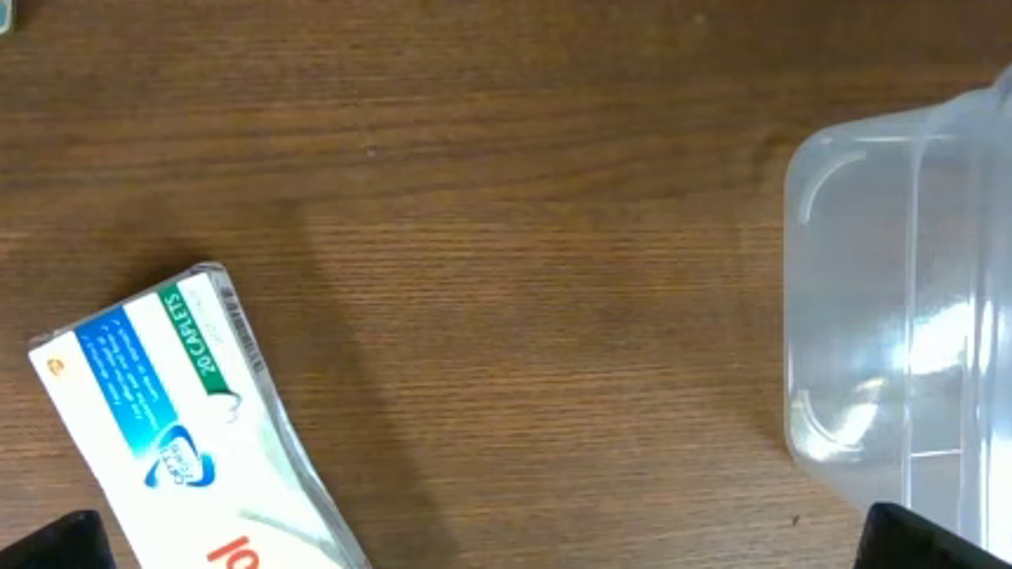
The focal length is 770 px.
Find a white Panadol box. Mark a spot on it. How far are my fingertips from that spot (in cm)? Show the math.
Where the fingertips would meet: at (485, 549), depth ≈ 9.5 cm
White Panadol box: at (151, 370), depth ≈ 19.1 cm
Ahead = object depth - fingertip depth = 19.1 - 9.5 = 9.6 cm
Right of the fingertips ≈ -8.4 cm
Down from the fingertips ≈ -1.1 cm
Distance = √(ahead² + right² + down²) = √(9.6² + (-8.4)² + (-1.1)²) = 12.8 cm
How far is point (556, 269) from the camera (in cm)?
24.3
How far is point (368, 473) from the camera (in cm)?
23.3
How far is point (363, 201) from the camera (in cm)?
23.6
